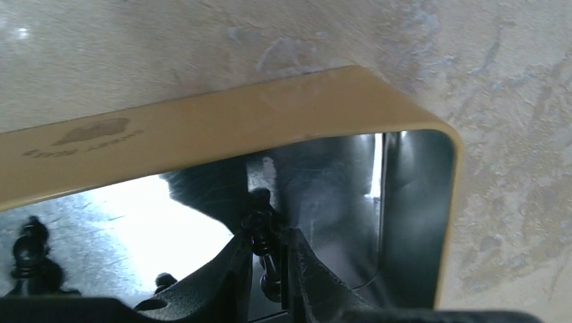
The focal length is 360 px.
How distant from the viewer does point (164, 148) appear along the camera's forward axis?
8.3 cm

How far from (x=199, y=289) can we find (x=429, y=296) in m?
0.08

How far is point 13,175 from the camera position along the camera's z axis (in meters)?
0.08

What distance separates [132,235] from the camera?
13.7 centimetres

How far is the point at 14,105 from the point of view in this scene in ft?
0.36

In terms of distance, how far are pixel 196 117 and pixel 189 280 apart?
43 mm

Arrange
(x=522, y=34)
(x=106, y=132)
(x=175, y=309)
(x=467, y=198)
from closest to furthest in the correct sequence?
(x=175, y=309), (x=106, y=132), (x=522, y=34), (x=467, y=198)

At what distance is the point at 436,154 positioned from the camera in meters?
0.10

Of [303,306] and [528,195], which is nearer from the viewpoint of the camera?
[303,306]

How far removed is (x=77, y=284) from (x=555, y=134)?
220mm

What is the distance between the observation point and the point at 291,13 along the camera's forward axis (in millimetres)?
114

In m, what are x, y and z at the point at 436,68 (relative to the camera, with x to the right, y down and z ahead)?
(0.056, -0.035, 0.135)

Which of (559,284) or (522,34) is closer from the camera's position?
(522,34)

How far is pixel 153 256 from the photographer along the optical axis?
0.473 feet

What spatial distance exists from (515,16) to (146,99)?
0.442 feet

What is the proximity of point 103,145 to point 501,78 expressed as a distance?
5.73 inches

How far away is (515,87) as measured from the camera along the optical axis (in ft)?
0.48

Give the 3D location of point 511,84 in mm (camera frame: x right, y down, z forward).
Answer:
(92, -31, 146)

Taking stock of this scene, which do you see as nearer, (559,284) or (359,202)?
(359,202)

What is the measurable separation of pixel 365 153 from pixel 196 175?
6.5 centimetres

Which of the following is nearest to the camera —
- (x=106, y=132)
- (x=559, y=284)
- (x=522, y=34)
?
(x=106, y=132)

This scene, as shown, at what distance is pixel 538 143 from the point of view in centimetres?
16.5

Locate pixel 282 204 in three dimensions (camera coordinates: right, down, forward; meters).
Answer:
(-0.001, 0.018, 0.146)
